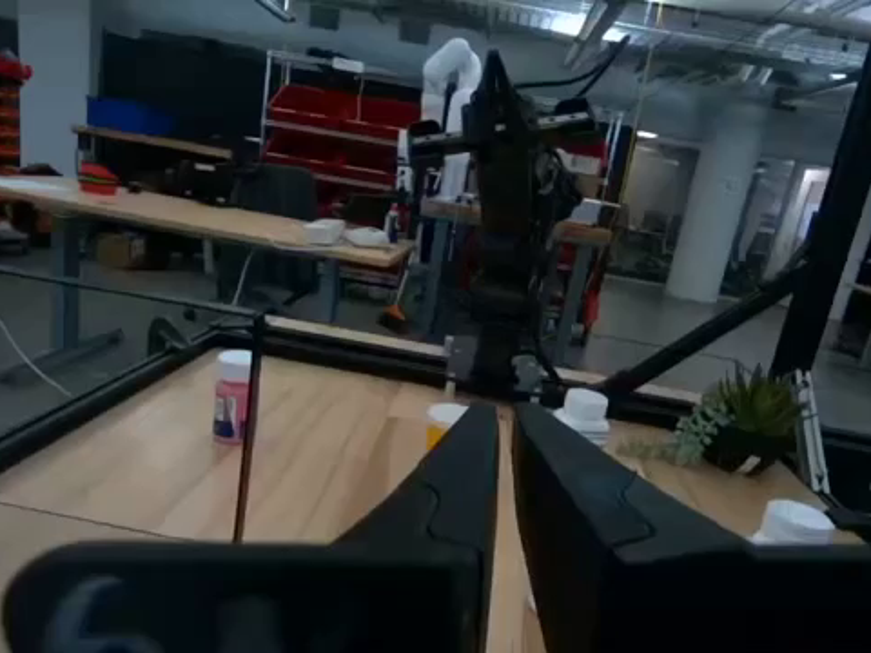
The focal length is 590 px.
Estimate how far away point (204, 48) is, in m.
4.298
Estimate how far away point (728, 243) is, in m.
5.196
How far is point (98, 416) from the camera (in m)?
0.531
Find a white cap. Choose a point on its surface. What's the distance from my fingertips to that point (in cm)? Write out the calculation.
Where the fingertips would meet: at (514, 434), depth ≈ 11.0 cm
White cap: at (795, 525), depth ≈ 38.5 cm
Forward = object depth - fingertip depth = 38.5 - 11.0 = 27.5 cm
Right of the fingertips ≈ 21.2 cm
Down from the fingertips ≈ 10.8 cm
Straight-line distance = √(forward² + right² + down²) = √(27.5² + 21.2² + 10.8²) = 36.4 cm
